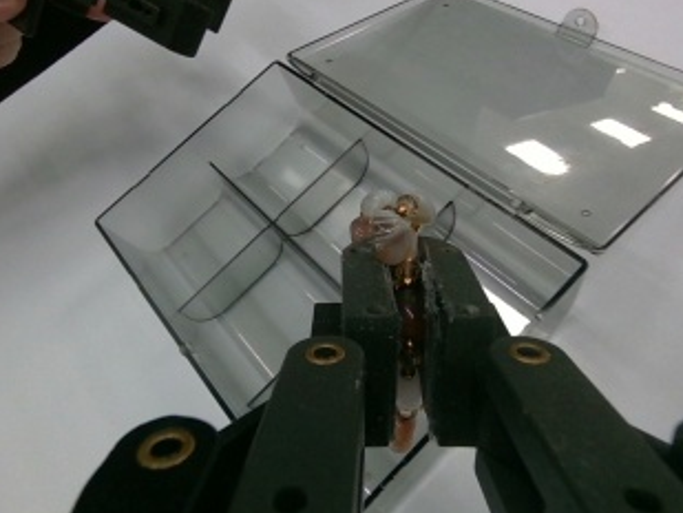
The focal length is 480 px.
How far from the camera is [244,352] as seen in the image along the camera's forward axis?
8.91 inches

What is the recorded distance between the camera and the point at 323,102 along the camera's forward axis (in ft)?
0.826

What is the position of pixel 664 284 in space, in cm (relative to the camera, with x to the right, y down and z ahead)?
(12.8, 1.1, 18.4)

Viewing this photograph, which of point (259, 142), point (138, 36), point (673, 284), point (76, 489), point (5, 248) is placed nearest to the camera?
point (673, 284)

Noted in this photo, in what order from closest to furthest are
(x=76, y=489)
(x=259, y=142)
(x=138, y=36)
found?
(x=76, y=489) → (x=259, y=142) → (x=138, y=36)

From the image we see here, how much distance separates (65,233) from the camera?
308 millimetres

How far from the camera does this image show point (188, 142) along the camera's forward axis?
0.784 feet

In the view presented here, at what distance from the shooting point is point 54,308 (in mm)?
281

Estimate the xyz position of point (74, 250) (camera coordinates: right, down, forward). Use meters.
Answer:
(-0.162, -0.003, 0.297)

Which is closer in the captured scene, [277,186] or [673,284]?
[673,284]

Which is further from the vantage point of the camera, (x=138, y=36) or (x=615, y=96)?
(x=138, y=36)

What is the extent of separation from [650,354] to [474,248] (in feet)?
0.261

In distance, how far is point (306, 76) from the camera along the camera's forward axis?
234 mm

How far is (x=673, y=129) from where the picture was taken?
210 mm

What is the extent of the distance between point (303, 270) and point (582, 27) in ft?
0.651

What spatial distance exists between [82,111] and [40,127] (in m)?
0.037

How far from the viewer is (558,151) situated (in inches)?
8.78

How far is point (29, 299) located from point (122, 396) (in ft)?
0.336

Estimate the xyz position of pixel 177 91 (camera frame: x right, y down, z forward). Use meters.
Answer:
(-0.113, -0.114, 0.336)

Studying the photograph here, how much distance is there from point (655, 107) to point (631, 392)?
134mm

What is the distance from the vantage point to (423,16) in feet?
0.960

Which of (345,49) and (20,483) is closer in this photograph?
(20,483)

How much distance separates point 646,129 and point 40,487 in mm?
329
